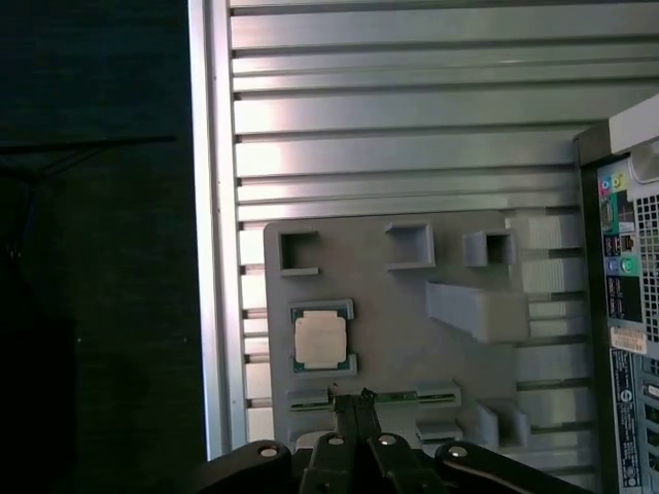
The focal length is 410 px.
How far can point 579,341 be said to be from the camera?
1.218ft

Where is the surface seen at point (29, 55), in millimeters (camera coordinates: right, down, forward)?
(-892, -590, 1204)

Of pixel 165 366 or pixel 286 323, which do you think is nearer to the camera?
pixel 286 323

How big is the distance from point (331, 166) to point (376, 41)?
124mm

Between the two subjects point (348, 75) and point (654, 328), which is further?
point (348, 75)

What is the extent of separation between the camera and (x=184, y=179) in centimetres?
119.2

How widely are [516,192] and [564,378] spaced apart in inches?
6.90

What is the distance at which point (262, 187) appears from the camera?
37.0 cm

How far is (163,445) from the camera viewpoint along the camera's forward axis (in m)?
1.168

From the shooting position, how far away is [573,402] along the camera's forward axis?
36.8 centimetres

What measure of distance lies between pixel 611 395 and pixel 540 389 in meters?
0.056

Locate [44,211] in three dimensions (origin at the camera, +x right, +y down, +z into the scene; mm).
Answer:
(-832, -121, 1185)

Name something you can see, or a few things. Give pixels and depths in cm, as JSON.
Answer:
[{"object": "cpu", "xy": [320, 338], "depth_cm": 34.4}, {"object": "thin green memory stick", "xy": [396, 396], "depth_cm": 35.0}]

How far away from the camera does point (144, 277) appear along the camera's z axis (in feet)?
3.873

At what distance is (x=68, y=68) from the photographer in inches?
47.41

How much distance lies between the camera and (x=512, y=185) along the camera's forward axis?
37.4 centimetres

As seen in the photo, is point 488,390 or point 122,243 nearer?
point 488,390

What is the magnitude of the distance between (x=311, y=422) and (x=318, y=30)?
354 mm
